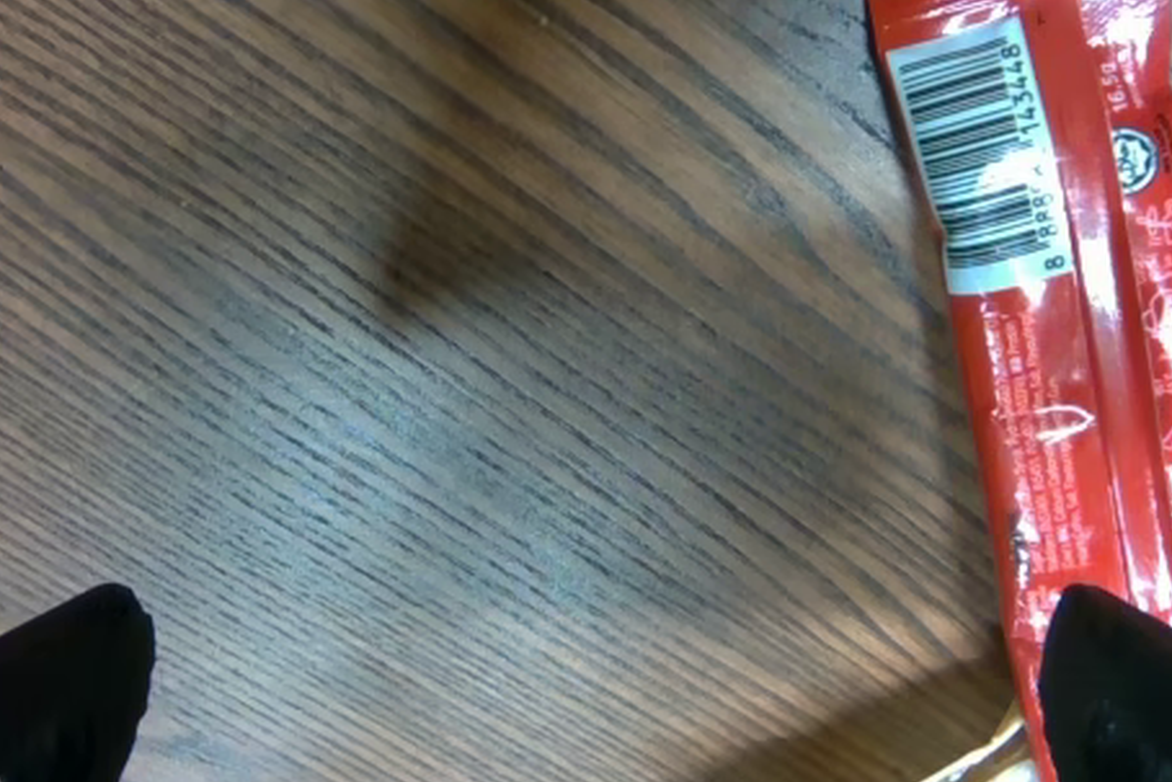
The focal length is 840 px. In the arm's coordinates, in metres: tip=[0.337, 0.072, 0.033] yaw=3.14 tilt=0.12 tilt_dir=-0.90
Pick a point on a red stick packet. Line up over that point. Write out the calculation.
Red stick packet: pixel (1026, 16)
Where the gripper would land: (598, 459)
Offset right in the picture ≈ 0.052 m
Offset up in the picture ≈ 0.067 m
Picture right, in the arm's axes = (cos(yaw), sin(yaw)) = (cos(3.14), sin(3.14)) = (-1.000, 0.002)
Picture up, in the arm's axes = (-sin(yaw), cos(yaw)) = (-0.002, -1.000)
Move = offset right × picture right + offset up × picture up = 0.052 × (-1.000, 0.002) + 0.067 × (-0.002, -1.000) = (-0.052, -0.067) m
New position = tip + move = (0.337, 0.072) + (-0.052, -0.067) = (0.285, 0.005) m
Length of the move = √((-0.052)² + (-0.067)²) = 0.085 m
Lined up before the move (within 0.02 m)? 0.085 ≥ 0.02, so no
